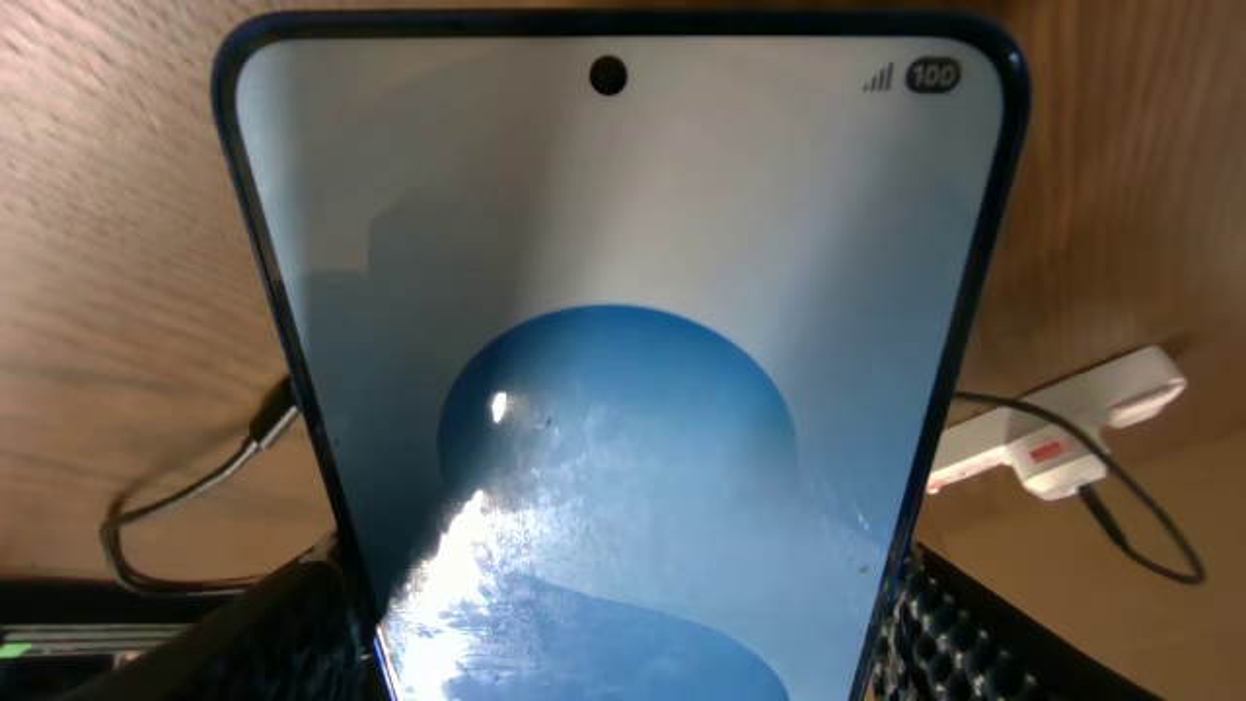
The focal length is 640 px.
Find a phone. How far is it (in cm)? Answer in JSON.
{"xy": [625, 222], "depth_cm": 6.8}
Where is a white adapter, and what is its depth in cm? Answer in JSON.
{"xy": [1118, 392], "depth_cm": 37.8}
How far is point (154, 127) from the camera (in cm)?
12.8
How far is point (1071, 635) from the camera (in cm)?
67.9
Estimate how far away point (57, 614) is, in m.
0.320
